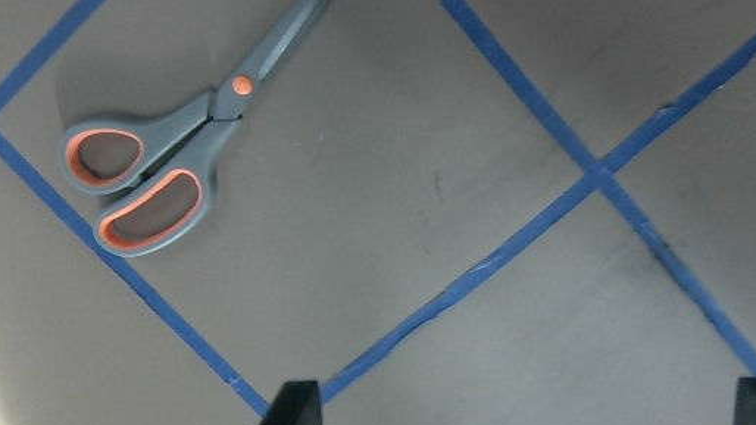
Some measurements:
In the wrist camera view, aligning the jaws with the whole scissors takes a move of 0.177m left and 0.033m up.
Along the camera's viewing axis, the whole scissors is 0.366m out.
